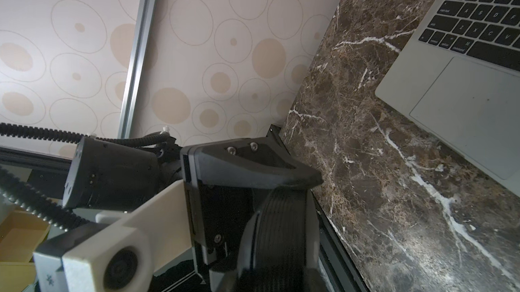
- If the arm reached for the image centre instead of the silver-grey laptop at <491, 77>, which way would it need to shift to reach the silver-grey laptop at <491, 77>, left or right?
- Right.
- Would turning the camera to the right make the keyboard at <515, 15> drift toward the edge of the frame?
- No.
